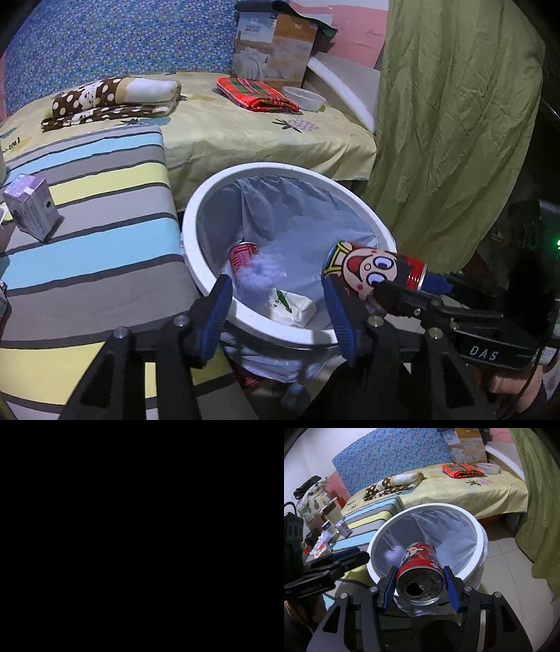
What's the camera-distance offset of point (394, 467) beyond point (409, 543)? The range offset of point (394, 467) beyond point (409, 543) is 80.8 cm.
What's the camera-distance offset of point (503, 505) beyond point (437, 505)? The range offset of point (503, 505) beyond point (437, 505) is 18.2 cm.
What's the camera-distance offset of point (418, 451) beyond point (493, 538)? The range offset of point (418, 451) beyond point (493, 538) is 26.5 cm.
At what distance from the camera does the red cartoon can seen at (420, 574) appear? The depth of the red cartoon can seen at (420, 574) is 9.2 cm.
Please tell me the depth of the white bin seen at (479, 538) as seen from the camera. The photo places the white bin seen at (479, 538) at a depth of 15.8 cm.
